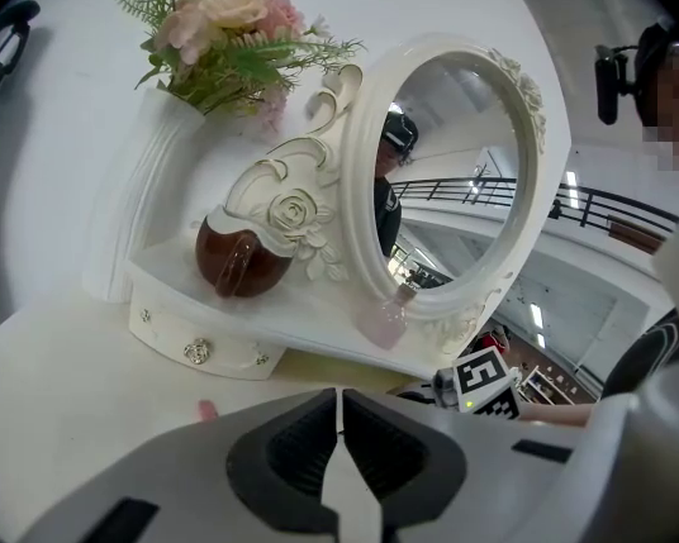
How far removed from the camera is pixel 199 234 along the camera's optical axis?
0.156m

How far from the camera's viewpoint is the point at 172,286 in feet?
0.416

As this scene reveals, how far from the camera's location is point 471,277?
0.442 meters

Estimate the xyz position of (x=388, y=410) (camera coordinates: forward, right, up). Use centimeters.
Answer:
(7.0, 2.2, -6.1)

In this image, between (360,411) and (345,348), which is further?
(345,348)

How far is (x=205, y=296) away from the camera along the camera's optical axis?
145mm

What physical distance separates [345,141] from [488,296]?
20.49 inches

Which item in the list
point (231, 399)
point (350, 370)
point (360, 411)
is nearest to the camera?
point (360, 411)

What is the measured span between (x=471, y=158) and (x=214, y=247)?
588.5cm

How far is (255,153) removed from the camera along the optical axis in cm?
22.7

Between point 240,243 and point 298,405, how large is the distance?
0.113m

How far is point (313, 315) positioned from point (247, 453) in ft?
0.689

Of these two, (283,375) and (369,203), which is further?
(369,203)

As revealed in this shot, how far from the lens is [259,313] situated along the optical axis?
178 mm

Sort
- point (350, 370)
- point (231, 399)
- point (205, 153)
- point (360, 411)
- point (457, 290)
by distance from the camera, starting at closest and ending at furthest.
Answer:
1. point (360, 411)
2. point (231, 399)
3. point (205, 153)
4. point (350, 370)
5. point (457, 290)

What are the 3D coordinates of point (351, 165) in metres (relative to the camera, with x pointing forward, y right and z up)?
(0.248, 0.016, 0.146)

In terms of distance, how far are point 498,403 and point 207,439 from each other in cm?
23.4

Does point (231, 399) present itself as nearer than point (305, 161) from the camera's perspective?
Yes

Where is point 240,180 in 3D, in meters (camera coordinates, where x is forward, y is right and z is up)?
(0.220, -0.126, 0.119)

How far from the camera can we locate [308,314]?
0.244 m

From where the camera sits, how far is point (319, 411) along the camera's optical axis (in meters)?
0.077

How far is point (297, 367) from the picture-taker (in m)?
0.265

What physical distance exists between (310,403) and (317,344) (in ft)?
0.375
